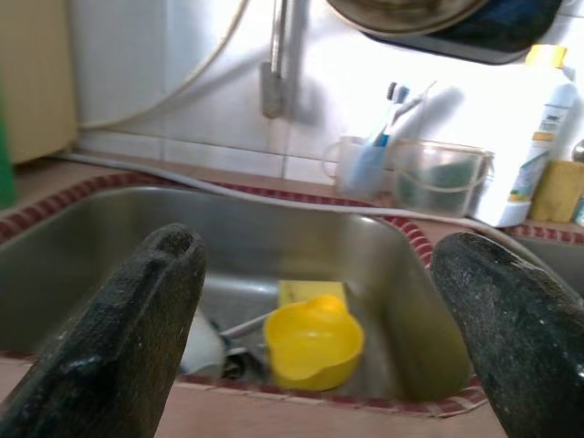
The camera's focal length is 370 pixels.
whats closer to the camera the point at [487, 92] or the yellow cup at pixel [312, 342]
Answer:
yellow cup at pixel [312, 342]
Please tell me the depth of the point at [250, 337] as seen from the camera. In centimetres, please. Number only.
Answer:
45.1
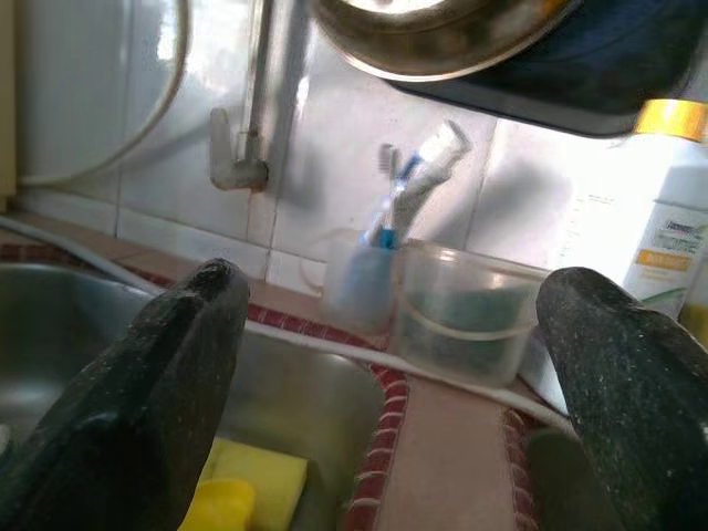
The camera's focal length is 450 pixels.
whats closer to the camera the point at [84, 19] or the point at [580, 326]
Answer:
point at [580, 326]
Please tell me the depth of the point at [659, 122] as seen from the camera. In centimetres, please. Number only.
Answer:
29.8
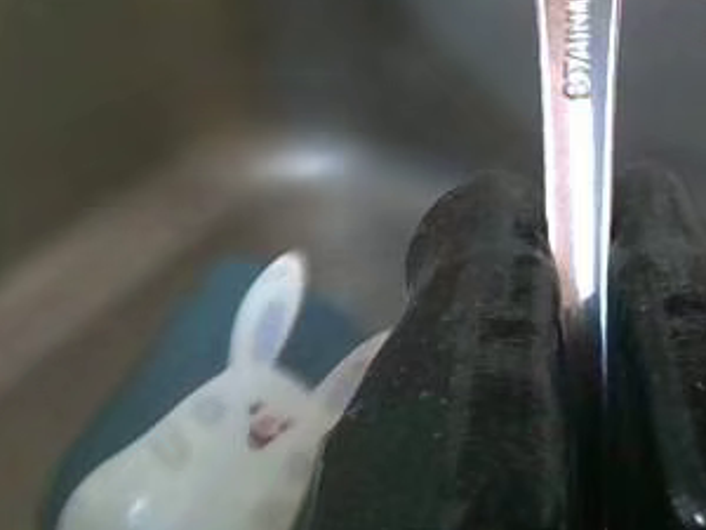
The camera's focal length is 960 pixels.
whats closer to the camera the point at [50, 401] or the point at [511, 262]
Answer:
point at [511, 262]
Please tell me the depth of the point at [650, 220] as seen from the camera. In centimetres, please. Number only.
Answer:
8.3
